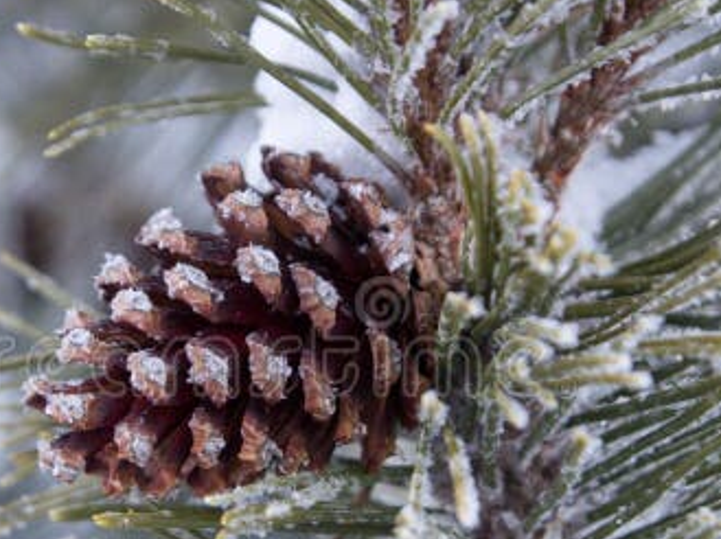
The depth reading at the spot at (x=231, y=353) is 8 inches.
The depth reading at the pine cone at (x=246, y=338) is 8 inches.
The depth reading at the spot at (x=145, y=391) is 8 inches.
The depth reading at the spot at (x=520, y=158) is 9 inches.
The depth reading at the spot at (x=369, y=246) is 9 inches.
